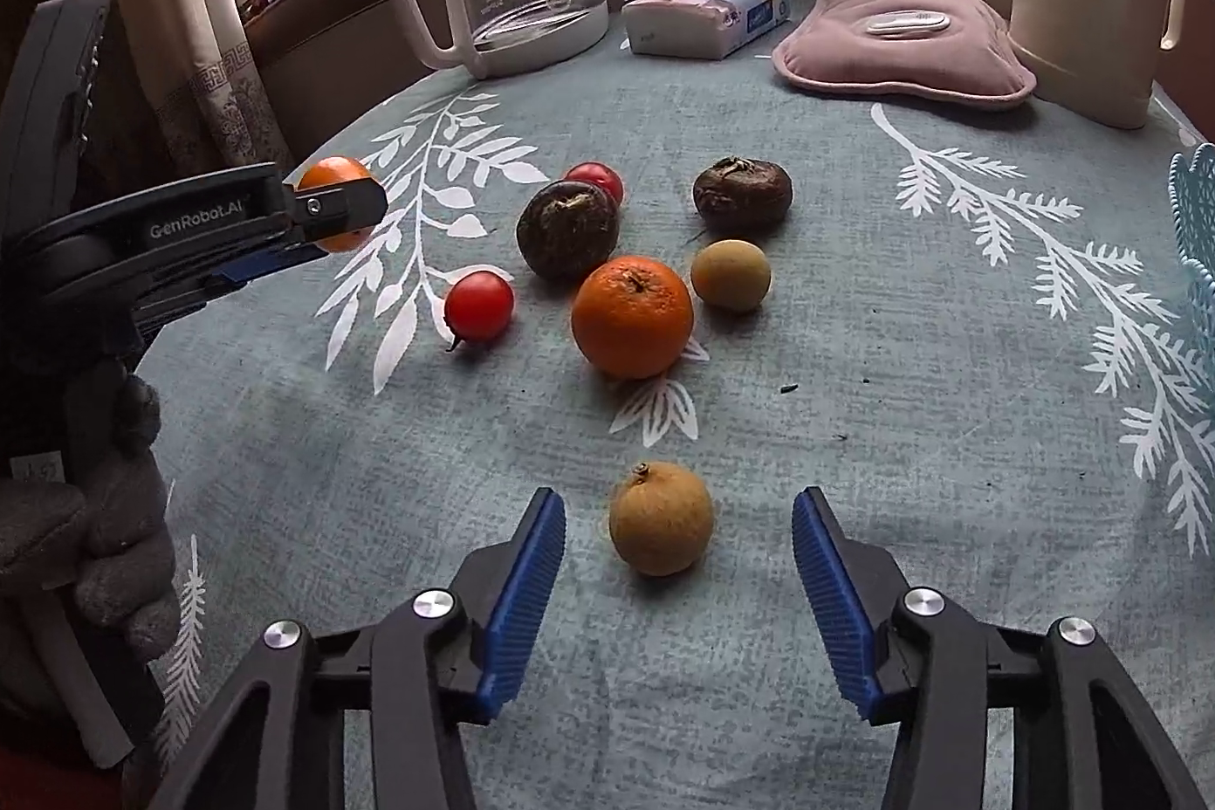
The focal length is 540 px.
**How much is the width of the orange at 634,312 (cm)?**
Somewhere near 3.7 cm.

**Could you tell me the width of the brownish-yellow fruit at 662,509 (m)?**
0.025 m wide.

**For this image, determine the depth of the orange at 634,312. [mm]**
The depth is 157 mm.

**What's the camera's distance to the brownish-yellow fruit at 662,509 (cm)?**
About 12.3 cm from the camera.

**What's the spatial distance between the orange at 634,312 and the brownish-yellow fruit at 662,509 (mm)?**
I get 61 mm.

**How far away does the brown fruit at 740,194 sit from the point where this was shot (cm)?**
Somewhere near 20.3 cm.

